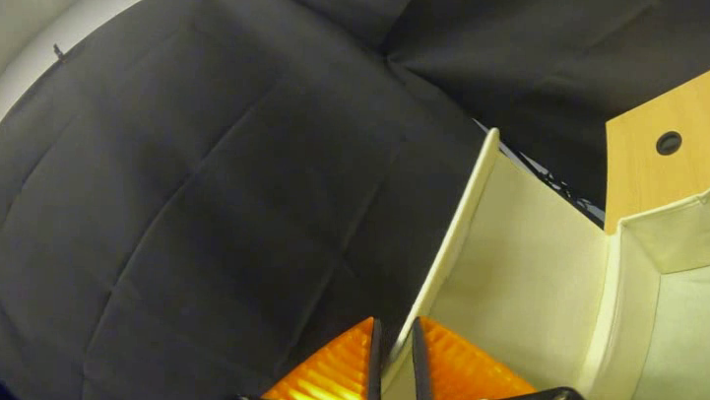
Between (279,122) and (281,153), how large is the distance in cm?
8.7

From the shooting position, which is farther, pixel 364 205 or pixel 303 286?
pixel 364 205

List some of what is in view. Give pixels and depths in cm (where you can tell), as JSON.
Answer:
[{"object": "cream fabric storage box", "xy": [704, 318]}, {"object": "black cloth wall", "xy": [226, 202], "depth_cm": 63.4}]

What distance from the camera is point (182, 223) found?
23.41 inches

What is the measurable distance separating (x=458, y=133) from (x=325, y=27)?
0.518 meters

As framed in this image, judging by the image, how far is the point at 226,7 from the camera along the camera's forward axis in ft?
2.454

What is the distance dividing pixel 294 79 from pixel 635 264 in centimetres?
80.1

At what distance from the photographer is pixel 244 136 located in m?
0.683

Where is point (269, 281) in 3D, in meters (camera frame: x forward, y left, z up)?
(0.614, 0.174, -0.185)

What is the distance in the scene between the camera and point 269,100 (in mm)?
720

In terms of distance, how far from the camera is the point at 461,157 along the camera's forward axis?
821 millimetres

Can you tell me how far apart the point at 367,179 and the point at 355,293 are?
0.958ft

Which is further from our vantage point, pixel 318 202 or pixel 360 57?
pixel 360 57

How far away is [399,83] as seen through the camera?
821 mm

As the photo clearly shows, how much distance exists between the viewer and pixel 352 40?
81.4 centimetres

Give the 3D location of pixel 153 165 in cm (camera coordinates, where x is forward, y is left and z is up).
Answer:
(60.3, 44.3, 8.3)

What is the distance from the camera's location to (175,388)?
47.5 centimetres

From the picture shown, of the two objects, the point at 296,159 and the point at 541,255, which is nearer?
the point at 541,255
